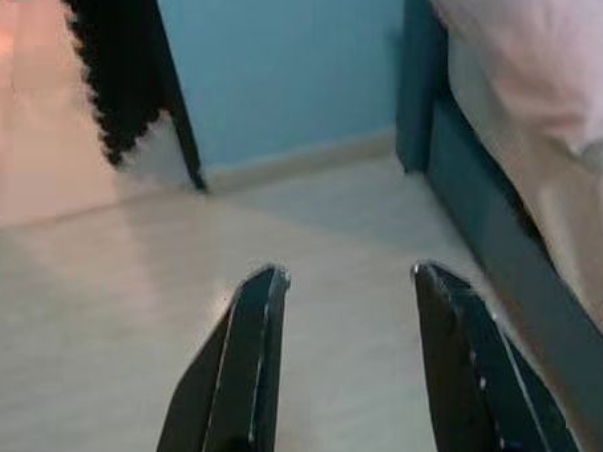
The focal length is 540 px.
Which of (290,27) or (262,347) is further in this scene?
(290,27)

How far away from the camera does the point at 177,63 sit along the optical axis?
36.93 inches

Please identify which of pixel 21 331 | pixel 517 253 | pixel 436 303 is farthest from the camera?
pixel 21 331

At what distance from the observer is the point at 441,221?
3.734ft

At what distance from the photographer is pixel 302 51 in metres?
0.983

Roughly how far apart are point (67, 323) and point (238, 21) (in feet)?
2.055

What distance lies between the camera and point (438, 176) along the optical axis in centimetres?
109.4

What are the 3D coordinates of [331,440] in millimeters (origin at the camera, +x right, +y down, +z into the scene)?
(46, 332, 874)

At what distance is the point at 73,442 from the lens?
90.2 cm

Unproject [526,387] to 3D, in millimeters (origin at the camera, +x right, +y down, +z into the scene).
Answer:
(31, 22, 76)

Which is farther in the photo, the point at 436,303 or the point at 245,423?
the point at 436,303

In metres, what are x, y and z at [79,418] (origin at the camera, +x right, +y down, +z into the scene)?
(-0.361, 0.311, 0.922)

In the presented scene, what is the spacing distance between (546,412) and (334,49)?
0.990m

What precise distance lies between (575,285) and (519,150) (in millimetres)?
192

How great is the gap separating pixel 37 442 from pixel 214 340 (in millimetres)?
970

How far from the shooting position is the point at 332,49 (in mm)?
998

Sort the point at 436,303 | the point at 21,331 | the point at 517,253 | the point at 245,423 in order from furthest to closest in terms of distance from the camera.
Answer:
1. the point at 21,331
2. the point at 517,253
3. the point at 436,303
4. the point at 245,423

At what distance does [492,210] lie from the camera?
2.965 ft

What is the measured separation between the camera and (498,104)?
774mm

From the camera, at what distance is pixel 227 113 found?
1.041 m

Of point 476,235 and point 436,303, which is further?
point 476,235

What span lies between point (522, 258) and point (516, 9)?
39.6cm

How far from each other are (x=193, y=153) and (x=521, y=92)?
2.165ft
